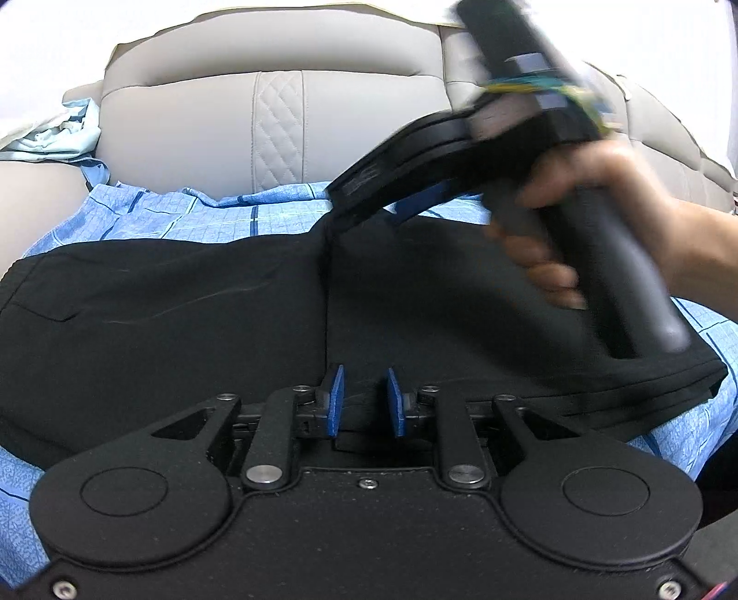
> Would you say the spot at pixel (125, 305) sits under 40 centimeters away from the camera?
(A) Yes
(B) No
(A) Yes
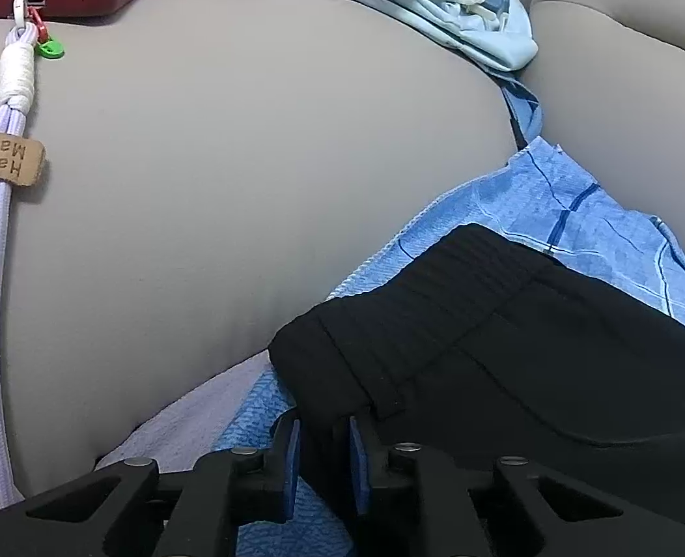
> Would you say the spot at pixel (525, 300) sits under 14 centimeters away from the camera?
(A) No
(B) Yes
(A) No
